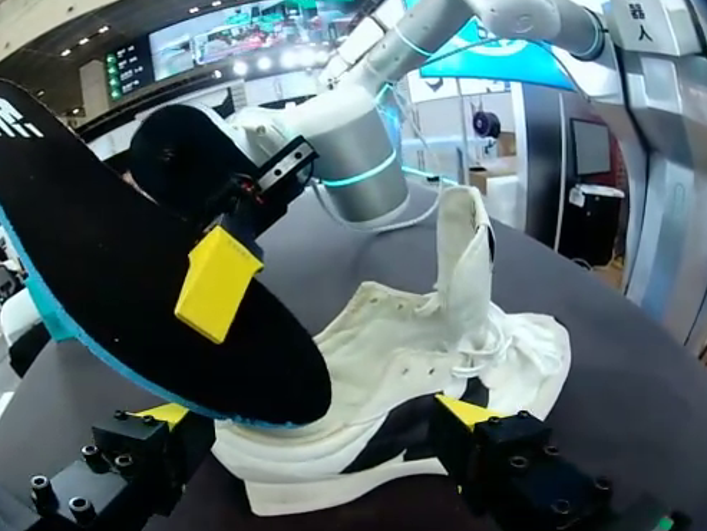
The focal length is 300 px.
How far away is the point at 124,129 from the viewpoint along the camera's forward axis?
467.8 cm

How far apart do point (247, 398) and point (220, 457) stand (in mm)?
90

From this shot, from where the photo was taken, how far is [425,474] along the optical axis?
172 mm

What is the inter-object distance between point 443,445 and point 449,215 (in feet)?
0.400

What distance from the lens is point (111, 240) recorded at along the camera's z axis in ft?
0.252

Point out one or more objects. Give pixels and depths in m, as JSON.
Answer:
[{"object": "shoe", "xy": [442, 362], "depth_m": 0.144}, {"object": "insole", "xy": [112, 263], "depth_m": 0.073}]

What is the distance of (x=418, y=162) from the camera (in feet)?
15.041

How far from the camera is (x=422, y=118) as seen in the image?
437.8cm

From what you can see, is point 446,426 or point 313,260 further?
point 313,260

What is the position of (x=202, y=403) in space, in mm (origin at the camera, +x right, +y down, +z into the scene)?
(-44, 41, 75)

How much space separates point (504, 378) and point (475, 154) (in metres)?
2.879

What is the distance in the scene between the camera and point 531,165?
5.447 ft

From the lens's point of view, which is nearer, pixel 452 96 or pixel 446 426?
pixel 446 426

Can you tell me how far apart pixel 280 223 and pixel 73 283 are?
0.724 m

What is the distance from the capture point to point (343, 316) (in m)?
0.188

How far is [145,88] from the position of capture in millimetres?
4395

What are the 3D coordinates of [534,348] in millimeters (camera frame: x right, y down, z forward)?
(121, 52, 171)

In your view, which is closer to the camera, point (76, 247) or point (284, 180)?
point (76, 247)
